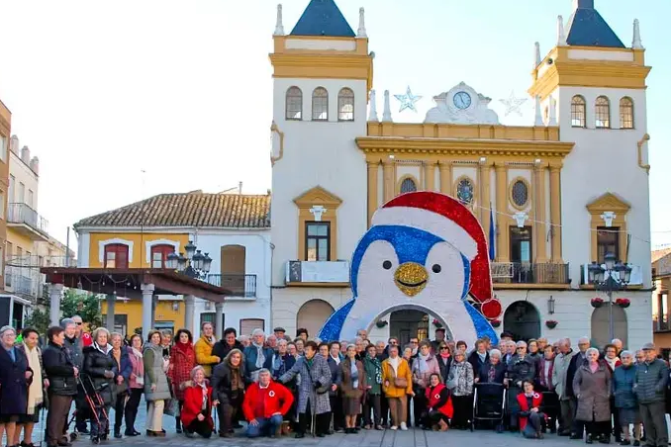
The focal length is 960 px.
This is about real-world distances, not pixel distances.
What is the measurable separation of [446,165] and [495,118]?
9.05 ft

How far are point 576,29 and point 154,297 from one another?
69.3 ft

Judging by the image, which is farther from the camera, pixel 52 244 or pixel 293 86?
pixel 52 244

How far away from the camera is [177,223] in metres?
39.2

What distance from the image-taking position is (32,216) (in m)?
45.4

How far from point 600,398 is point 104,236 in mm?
27930

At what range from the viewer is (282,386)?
1496 cm

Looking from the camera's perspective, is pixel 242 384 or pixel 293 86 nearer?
pixel 242 384

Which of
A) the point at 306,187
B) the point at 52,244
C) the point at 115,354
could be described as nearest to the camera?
the point at 115,354

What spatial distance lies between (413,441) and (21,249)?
115 ft

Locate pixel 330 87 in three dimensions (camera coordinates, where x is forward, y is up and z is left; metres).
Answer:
(36.30, 5.12, 0.20)

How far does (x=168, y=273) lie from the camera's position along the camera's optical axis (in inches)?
810

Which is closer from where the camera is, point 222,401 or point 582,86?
point 222,401

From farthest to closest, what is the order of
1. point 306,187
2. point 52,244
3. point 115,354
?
point 52,244
point 306,187
point 115,354

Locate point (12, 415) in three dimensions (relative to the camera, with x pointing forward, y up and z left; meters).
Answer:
(11.80, -2.37, 3.97)

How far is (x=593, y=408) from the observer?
14.9m

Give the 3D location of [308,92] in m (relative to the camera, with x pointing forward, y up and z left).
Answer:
(36.20, 4.92, 1.02)

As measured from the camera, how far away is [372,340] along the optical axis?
34.4m

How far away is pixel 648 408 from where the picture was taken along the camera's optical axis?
561 inches

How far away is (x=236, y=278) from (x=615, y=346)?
2384cm

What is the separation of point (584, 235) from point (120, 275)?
2107 centimetres

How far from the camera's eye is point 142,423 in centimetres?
1691

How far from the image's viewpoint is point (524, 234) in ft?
120
